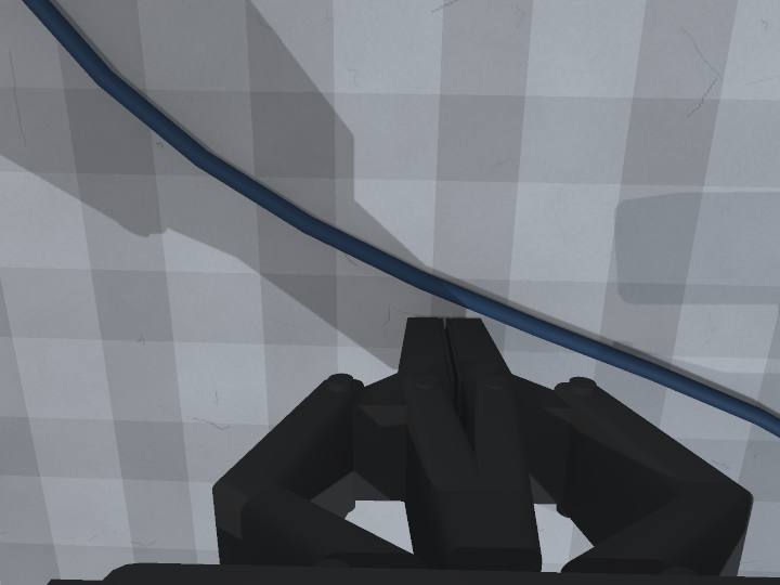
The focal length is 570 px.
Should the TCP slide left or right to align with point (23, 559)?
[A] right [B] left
B
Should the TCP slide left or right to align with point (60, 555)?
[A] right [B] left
B
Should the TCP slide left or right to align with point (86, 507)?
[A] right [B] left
B
